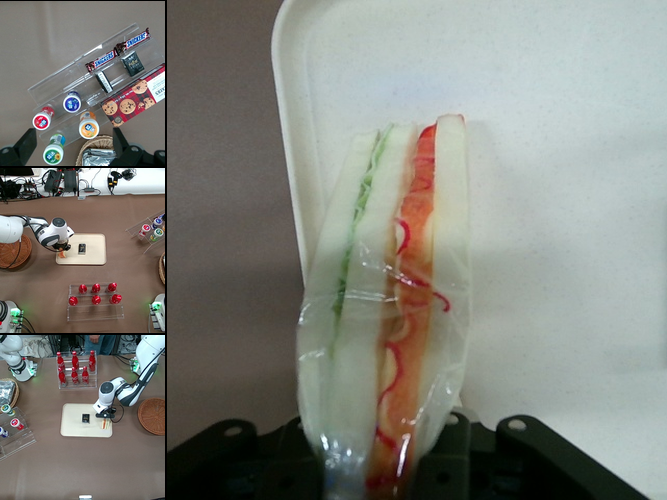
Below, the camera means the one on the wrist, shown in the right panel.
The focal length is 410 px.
**Between the sandwich at x=388, y=312 and the cream tray at x=578, y=156, what's closest to the camera?**
The sandwich.

**Of the two, point x=334, y=437 and point x=393, y=210, which is closest to the camera?**
Point x=334, y=437.

**How far from the sandwich at x=388, y=312 is the cream tray at x=578, y=156? (Unit: mm)**
110 mm.

